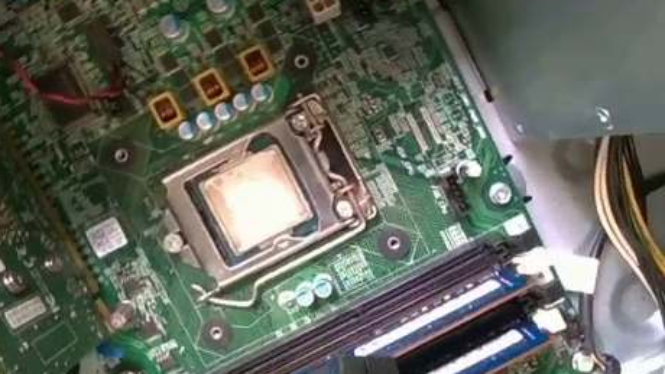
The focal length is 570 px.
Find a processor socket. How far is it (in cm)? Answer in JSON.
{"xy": [275, 197], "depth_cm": 20.7}
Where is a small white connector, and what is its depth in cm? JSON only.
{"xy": [323, 2], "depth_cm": 19.5}
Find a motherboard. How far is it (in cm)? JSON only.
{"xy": [197, 171], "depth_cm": 20.8}
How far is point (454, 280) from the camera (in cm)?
20.8
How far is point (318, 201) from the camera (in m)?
0.208
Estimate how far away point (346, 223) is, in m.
0.209
